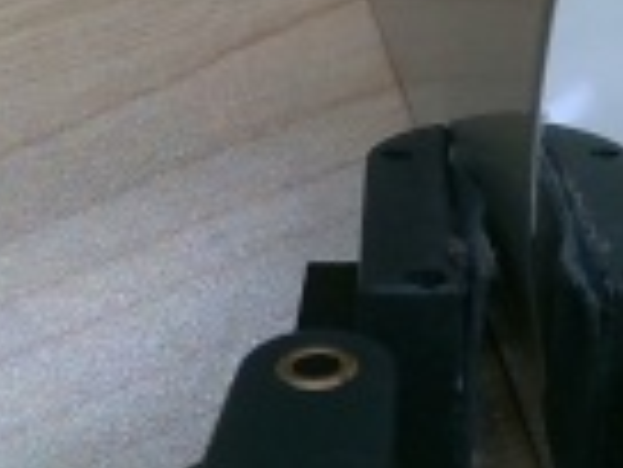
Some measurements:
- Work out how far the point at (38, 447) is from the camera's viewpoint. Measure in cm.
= 10.6
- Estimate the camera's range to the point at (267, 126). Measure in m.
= 0.123
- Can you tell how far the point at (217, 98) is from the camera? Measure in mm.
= 125
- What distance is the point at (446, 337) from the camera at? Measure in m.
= 0.070
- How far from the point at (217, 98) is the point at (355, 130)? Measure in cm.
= 1.8
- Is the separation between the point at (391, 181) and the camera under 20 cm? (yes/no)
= Yes.
